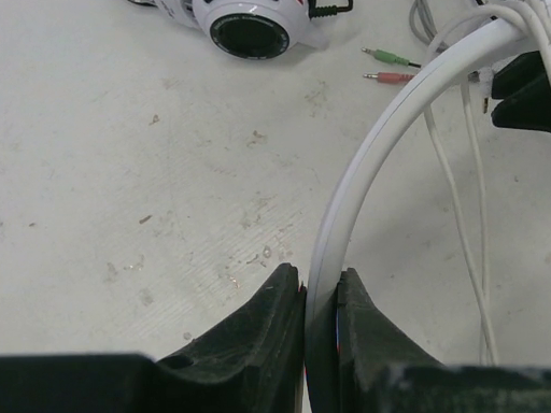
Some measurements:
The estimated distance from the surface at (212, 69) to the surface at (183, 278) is 19.7 cm.
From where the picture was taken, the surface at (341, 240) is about 12.3 cm away.
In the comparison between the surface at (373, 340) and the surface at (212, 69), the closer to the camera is the surface at (373, 340).
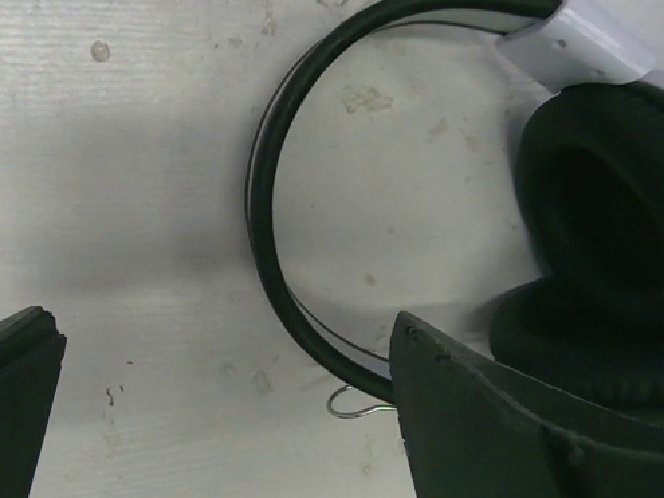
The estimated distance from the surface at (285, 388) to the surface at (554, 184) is 13.5 cm.
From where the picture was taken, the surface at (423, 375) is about 12.2 cm away.
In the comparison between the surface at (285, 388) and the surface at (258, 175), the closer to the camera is the surface at (258, 175).
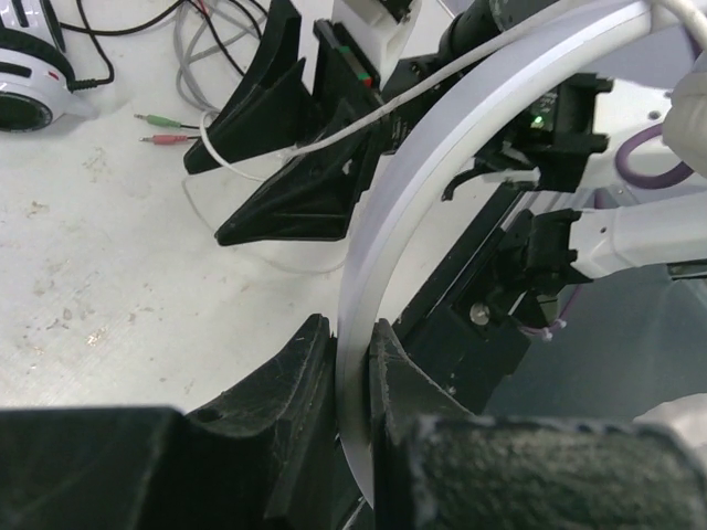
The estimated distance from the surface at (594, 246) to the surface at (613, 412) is 33.7 cm.
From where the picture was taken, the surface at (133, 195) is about 49.8 cm away.
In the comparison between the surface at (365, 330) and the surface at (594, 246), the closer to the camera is the surface at (365, 330).
